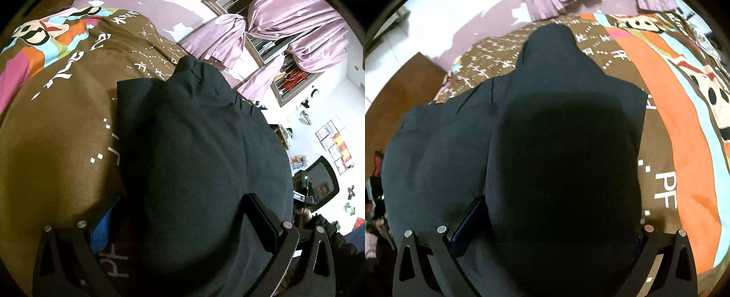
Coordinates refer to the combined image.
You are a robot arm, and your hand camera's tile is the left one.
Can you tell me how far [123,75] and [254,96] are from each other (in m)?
1.536

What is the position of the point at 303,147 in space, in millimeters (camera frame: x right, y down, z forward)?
(2169, -126, 1842)

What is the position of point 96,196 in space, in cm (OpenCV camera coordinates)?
(-6.9, 3.3, 9.1)

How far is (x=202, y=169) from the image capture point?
0.097m

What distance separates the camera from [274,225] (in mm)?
65

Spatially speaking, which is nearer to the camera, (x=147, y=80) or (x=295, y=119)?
(x=147, y=80)

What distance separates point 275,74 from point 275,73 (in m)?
0.015

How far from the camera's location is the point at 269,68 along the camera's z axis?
1.050m

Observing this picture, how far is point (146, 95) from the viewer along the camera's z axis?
14.3 cm

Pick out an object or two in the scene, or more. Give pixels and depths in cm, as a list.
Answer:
- large dark navy fabric garment (194, 149): 10.2 cm

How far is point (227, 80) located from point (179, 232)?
145.0cm

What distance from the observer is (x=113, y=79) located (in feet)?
0.562

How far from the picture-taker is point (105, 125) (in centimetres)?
12.5

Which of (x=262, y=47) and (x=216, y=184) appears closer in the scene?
(x=216, y=184)

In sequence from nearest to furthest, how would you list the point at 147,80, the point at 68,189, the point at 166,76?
the point at 68,189
the point at 147,80
the point at 166,76

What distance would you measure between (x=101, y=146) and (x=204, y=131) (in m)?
0.092

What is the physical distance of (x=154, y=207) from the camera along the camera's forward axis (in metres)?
0.082

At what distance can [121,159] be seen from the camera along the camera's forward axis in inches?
4.68
